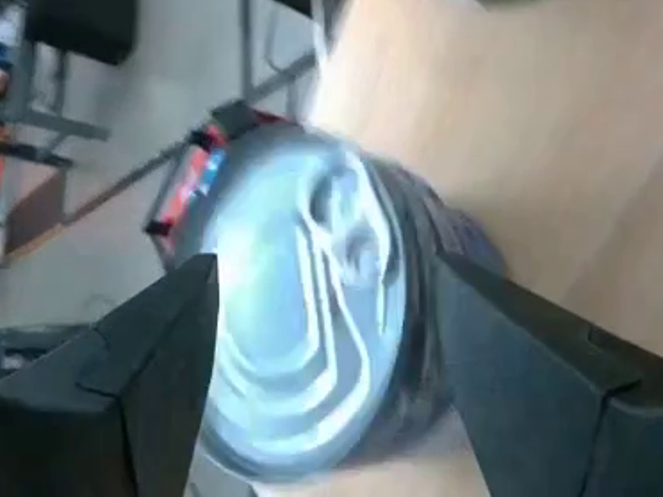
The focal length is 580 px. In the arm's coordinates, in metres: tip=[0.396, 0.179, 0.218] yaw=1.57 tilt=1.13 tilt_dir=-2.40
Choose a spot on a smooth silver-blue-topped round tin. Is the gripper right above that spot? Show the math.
Smooth silver-blue-topped round tin: pixel (318, 309)
Where the gripper would land: (384, 290)
Error right in the image: about -0.017 m
Error up in the image: about -0.002 m
Image right, in the arm's axes = (cos(yaw), sin(yaw)) = (cos(1.57), sin(1.57)) = (0.001, 1.000)
Image up, in the arm's axes = (-sin(yaw), cos(yaw)) = (-1.000, 0.001)
Move = error right * image right + error up * image up = -0.017 * (0.001, 1.000) + (-0.002) * (-1.000, 0.001) = (0.002, -0.017) m
New position = tip + move = (0.396, 0.179) + (0.002, -0.017) = (0.398, 0.162) m
Length of the move = sqrt(0.002^2 + (-0.017)^2) = 0.017 m
Lined up (within 0.02 m)? 0.017 < 0.02, so yes
